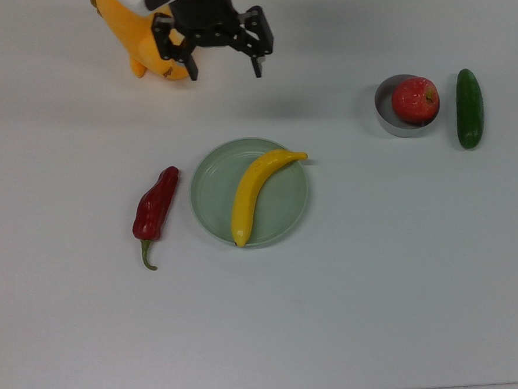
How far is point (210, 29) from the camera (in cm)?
65.8
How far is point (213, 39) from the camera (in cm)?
67.2
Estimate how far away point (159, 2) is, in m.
0.557
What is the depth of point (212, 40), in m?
0.673
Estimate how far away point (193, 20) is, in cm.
61.3
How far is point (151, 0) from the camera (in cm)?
55.0
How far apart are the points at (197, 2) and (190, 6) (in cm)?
1.1
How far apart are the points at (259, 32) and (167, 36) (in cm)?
11.8
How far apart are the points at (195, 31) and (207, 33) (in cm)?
1.6
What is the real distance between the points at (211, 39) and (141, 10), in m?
0.131
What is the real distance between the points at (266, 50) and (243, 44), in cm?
3.1
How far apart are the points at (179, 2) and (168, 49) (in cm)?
10.9
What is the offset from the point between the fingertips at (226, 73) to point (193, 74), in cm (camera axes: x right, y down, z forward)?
-4.4, 0.3, -0.9
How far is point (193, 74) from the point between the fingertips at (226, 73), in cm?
4.5
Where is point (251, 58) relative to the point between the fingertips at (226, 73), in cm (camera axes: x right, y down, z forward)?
4.2, -1.2, -4.0
